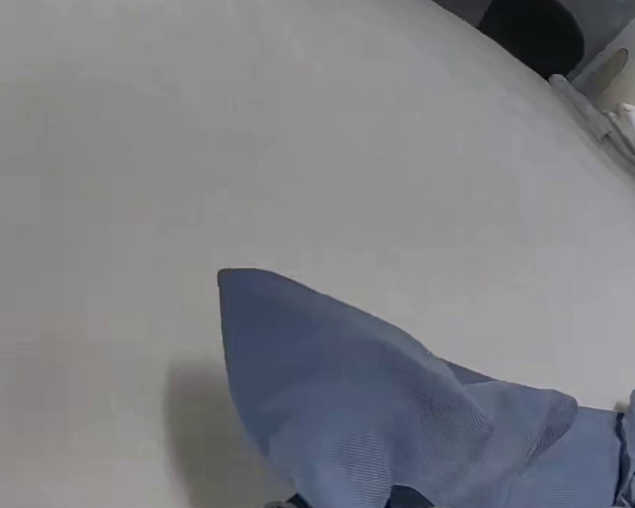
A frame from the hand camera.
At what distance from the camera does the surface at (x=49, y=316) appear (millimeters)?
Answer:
Around 145 mm
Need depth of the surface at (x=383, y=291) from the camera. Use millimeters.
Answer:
Around 227 mm
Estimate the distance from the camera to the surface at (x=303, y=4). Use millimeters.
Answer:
Around 487 mm
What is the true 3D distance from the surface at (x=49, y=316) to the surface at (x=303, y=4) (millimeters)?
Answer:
Around 492 mm
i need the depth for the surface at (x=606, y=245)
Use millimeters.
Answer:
Around 468 mm
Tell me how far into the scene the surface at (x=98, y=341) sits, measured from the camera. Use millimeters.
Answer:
Around 148 mm
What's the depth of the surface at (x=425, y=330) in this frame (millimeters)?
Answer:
Around 221 mm
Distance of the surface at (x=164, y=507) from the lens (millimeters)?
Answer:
Around 121 mm
